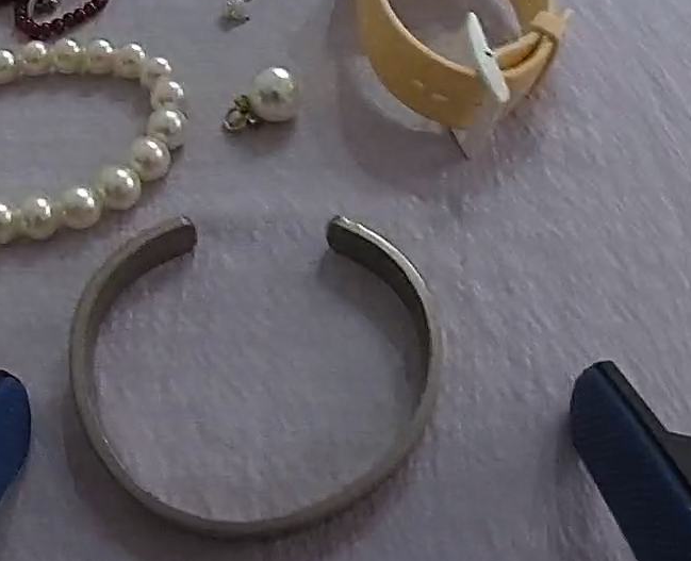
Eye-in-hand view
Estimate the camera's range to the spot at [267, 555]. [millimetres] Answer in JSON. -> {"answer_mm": 104}
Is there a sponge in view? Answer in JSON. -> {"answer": false}
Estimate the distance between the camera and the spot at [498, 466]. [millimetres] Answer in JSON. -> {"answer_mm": 114}
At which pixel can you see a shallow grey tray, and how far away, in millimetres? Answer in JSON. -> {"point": null, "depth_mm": null}
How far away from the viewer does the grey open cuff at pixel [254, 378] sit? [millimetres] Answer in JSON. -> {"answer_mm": 121}
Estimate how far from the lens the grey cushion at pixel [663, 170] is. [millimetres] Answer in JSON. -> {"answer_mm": null}
